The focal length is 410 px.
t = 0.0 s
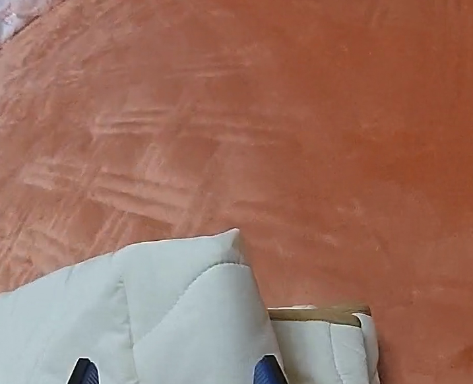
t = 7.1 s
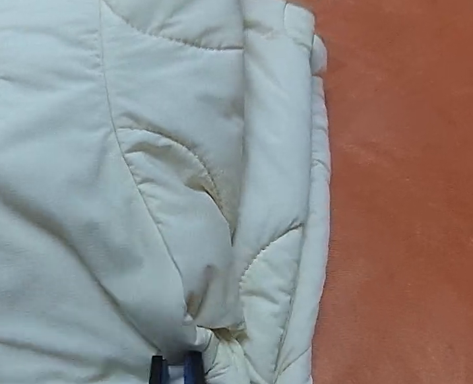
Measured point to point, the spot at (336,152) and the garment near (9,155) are 167 millimeters apart.
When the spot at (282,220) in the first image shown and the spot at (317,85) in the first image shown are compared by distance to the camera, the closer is the spot at (282,220) in the first image shown.
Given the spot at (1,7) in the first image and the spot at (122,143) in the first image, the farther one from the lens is the spot at (1,7) in the first image.
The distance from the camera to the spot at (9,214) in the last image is 110 millimeters.
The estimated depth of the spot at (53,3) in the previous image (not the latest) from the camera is 1043 millimeters.
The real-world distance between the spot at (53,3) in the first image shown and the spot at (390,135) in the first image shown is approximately 1116 millimeters.
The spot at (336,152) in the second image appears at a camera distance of 223 millimeters.
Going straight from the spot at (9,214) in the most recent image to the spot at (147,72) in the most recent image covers 64 millimeters.
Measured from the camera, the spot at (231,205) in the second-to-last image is 320 millimeters away.
